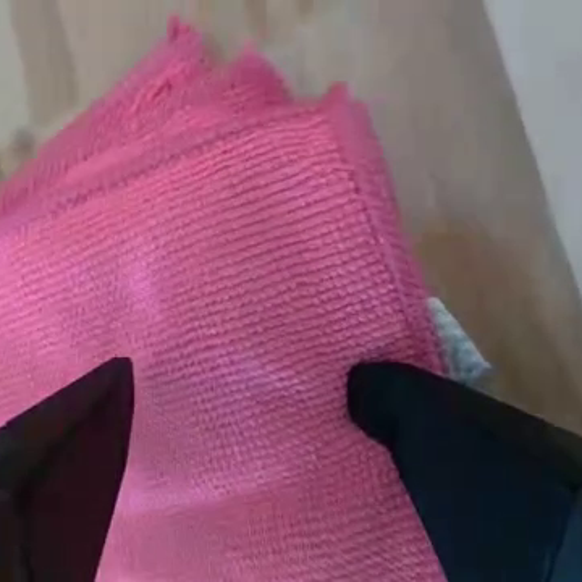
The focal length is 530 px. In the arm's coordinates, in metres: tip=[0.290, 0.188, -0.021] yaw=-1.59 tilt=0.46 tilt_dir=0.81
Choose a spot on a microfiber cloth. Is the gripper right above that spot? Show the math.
Microfiber cloth: at (188, 307)
Going straight down, the gripper lands at: (265, 378)
Gap right in the image: about -0.012 m
Gap up in the image: about 0.015 m
Image right, in the arm's axes = (cos(yaw), sin(yaw)) = (cos(-1.59), sin(-1.59)) = (-0.019, -1.000)
Image up, in the arm's axes = (-sin(yaw), cos(yaw)) = (1.000, -0.019)
Move = gap right * image right + gap up * image up = -0.012 * (-0.019, -1.000) + 0.015 * (1.000, -0.019) = (0.015, 0.012) m
Goal = tip + move = (0.290, 0.188) + (0.015, 0.012) = (0.305, 0.200) m
Distance to move = sqrt(0.015^2 + 0.012^2) = 0.019 m
Lined up (within 0.02 m)? 0.019 < 0.02, so yes
